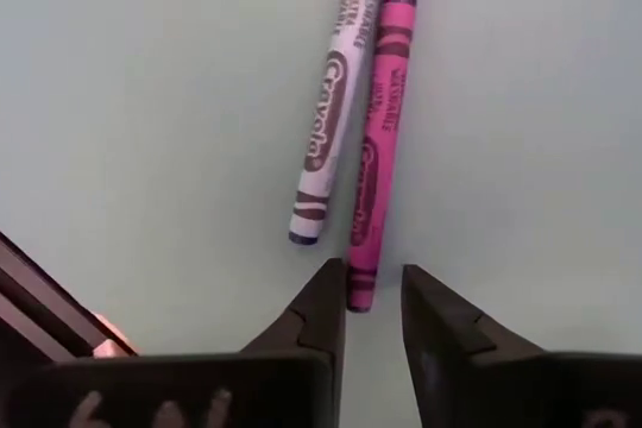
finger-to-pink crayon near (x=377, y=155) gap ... 3.5cm.
